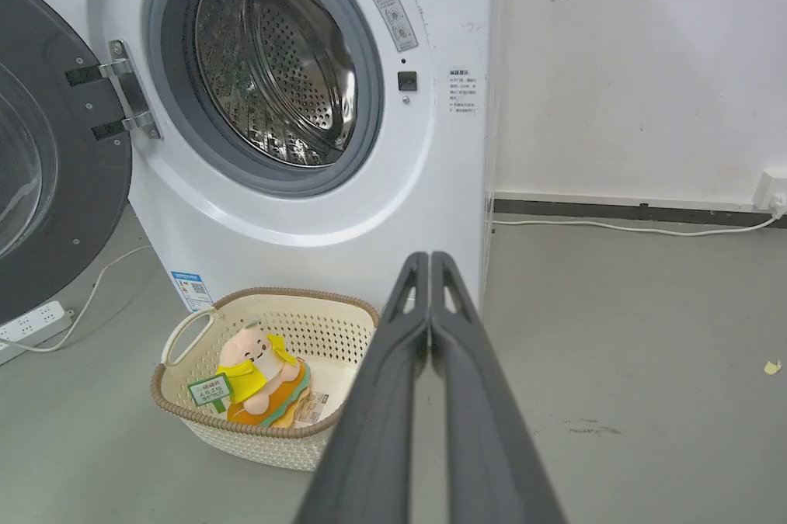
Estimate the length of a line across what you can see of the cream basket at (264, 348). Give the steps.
True span ≈ 25.8 cm
Edges: (223, 450), (289, 289)
Span in the image = sqrt((289 - 223)^2 + (450 - 289)^2) = 174 px
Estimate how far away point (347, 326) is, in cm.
65.3
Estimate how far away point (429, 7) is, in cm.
40.0
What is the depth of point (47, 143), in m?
0.467
